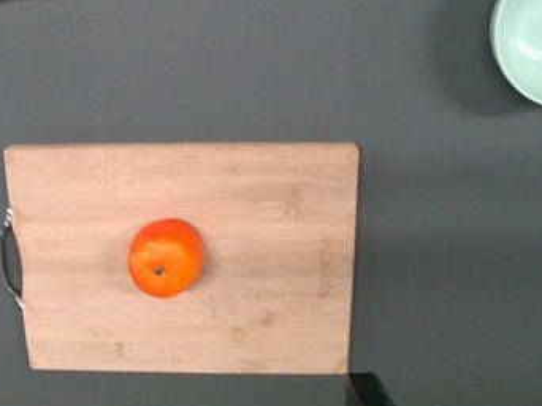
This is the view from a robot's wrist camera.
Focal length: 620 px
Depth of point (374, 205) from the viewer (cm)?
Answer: 60.0cm.
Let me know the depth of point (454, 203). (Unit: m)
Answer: 0.603m.
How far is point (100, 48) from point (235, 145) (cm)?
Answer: 15.1cm.
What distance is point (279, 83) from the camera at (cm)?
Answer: 56.0cm.
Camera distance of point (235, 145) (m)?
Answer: 0.566m.
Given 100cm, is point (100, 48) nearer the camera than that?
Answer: Yes.
